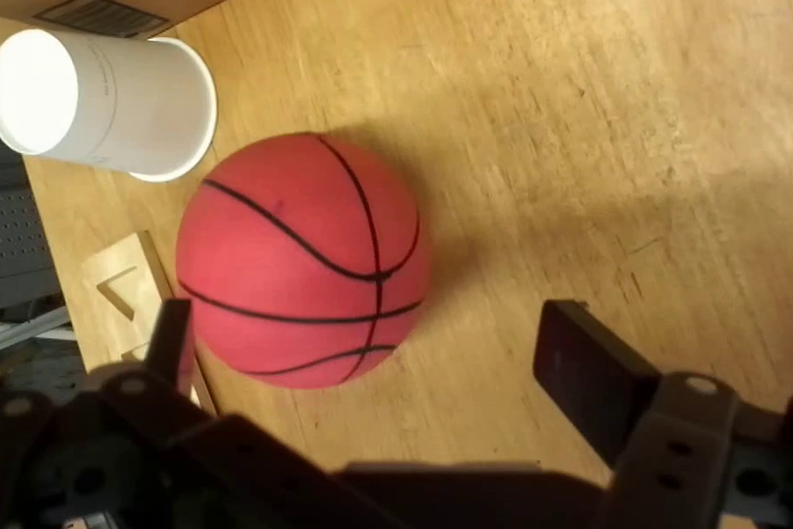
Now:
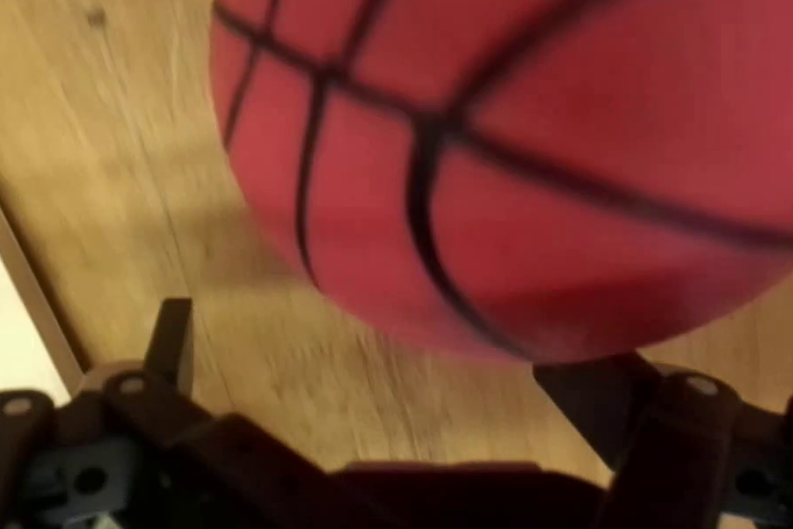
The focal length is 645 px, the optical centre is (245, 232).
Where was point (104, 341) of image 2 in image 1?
hidden
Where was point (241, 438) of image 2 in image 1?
on the gripper
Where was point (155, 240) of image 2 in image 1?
[289, 417]
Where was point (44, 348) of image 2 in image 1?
hidden
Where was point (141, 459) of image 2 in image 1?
on the gripper
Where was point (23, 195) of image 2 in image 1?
[221, 386]
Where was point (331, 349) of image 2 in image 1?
hidden
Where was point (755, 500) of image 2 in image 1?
on the gripper
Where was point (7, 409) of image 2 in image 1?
on the gripper
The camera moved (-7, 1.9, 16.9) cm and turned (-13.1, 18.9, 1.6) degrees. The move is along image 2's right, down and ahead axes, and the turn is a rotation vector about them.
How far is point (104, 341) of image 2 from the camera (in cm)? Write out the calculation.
In image 1: hidden, so can't triangulate
Estimated depth ~ 23.0 cm
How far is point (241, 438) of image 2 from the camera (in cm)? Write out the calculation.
In image 1: it moves with the camera, so can't triangulate
Estimated depth ~ 9.3 cm
